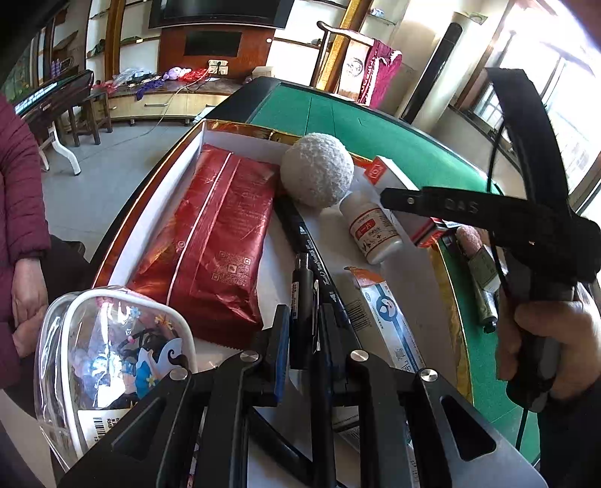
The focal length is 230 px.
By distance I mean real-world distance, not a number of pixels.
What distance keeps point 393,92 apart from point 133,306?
2231mm

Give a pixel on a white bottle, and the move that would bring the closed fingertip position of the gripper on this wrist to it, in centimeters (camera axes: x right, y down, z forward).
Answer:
(374, 228), offset (5.5, -5.4, 3.7)

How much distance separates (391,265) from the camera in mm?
196

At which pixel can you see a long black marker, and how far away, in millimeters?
[301, 232], 167 millimeters

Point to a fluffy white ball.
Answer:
[317, 174]

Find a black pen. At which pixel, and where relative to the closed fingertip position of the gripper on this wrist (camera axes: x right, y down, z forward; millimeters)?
[302, 285], offset (1, -17, -2)

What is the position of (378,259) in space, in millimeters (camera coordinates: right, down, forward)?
(58, 4, 169)

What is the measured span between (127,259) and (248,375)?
3.68 inches

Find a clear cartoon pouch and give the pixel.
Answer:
(113, 345)

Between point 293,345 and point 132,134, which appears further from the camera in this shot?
point 132,134

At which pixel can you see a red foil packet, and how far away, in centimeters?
(214, 240), 13.0 centimeters

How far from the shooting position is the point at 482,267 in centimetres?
21.1

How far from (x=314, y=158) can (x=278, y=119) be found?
0.705 ft

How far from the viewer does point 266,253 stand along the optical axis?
0.528 feet

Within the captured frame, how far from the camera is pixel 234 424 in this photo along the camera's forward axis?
0.047 m

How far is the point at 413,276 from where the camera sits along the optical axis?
0.188 metres

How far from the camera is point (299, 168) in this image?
0.544 feet

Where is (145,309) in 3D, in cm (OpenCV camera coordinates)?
(-6.4, 2.2, 7.6)

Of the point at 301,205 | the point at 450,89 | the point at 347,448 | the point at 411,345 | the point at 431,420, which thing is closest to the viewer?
the point at 431,420

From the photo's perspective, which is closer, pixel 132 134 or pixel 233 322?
pixel 233 322

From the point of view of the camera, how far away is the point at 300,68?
147.5cm

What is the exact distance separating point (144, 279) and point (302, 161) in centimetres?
13.4

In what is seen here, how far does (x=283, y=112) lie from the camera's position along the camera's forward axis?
0.340 meters
